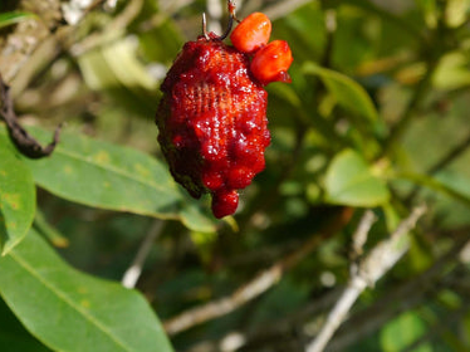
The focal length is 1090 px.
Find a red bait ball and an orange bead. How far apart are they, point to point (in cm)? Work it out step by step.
Red bait ball: pixel (213, 122), depth ≈ 37.7 cm
Orange bead: pixel (272, 63), depth ≈ 38.0 cm
Gap in the image plane ≈ 2.9 cm
Depth gap = 38.0 - 37.7 = 0.3 cm
Total distance = √(gap in the image plane² + depth gap²) = √(2.9² + 0.3²) = 2.9 cm
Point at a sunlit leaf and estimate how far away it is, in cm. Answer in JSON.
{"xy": [113, 180], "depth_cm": 49.2}
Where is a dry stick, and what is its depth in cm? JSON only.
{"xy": [256, 282], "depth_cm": 60.6}
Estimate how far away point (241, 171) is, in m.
0.381
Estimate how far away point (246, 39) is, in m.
0.388
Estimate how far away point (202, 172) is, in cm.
37.8
